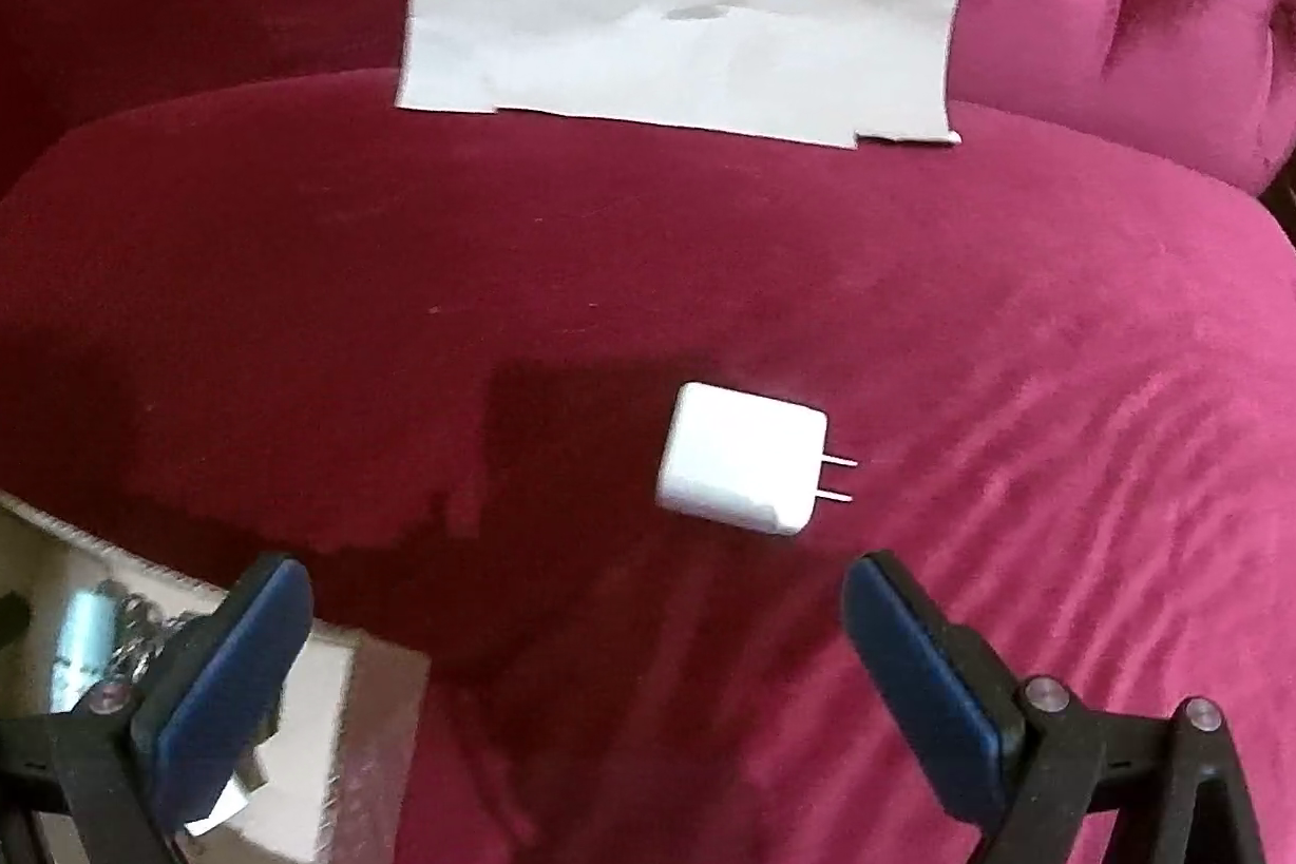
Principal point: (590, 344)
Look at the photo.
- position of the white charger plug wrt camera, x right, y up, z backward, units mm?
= (51, -30, -206)
